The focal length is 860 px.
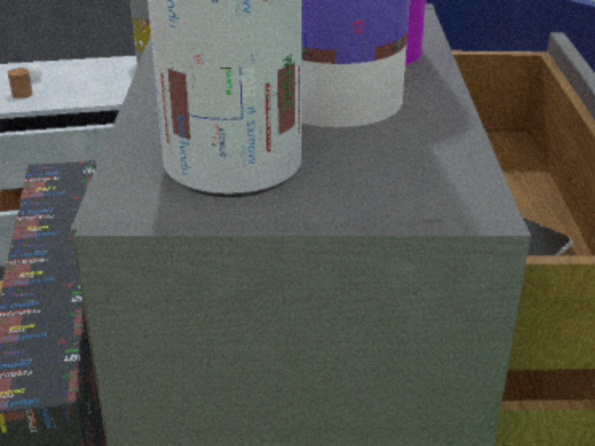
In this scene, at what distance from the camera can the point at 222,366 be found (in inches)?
17.91

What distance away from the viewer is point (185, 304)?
0.433 metres

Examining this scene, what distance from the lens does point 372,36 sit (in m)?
0.489

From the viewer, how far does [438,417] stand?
47.6 centimetres
